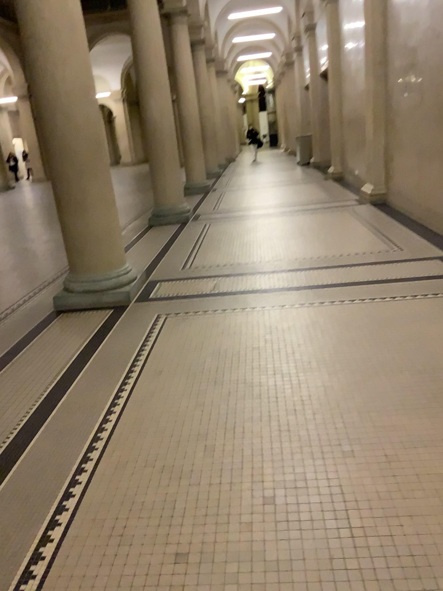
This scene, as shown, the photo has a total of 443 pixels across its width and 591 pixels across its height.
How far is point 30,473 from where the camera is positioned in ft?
7.34

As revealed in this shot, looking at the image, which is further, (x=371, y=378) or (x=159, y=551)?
(x=371, y=378)

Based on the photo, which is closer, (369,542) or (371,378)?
(369,542)

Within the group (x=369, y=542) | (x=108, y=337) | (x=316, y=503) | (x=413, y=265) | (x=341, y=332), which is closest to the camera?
(x=369, y=542)

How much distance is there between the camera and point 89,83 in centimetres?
417

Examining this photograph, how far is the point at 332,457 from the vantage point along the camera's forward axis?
212 centimetres

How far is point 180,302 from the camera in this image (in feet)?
14.2

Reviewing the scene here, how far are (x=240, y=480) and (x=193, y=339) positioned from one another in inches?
60.9

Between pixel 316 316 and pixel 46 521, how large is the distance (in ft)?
7.82

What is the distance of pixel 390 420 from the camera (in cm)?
234

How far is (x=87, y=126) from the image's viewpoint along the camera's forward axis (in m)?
4.21

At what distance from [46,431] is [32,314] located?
2081mm

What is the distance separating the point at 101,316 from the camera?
13.8ft

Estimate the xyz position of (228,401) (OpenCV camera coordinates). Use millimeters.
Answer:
(43, 612, 2666)

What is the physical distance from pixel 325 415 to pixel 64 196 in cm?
313

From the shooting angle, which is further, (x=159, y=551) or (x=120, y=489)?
(x=120, y=489)

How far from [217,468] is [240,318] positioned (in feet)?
5.83

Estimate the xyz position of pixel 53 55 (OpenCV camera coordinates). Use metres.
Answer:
(-1.36, -1.90, 3.99)

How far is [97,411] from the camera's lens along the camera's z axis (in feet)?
8.85

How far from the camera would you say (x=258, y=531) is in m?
1.78

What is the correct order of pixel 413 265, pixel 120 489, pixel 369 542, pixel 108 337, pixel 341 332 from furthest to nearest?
pixel 413 265 → pixel 108 337 → pixel 341 332 → pixel 120 489 → pixel 369 542

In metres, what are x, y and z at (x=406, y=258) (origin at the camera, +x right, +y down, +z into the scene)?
(1.84, -0.30, 4.85)

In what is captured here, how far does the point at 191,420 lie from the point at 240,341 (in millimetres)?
973
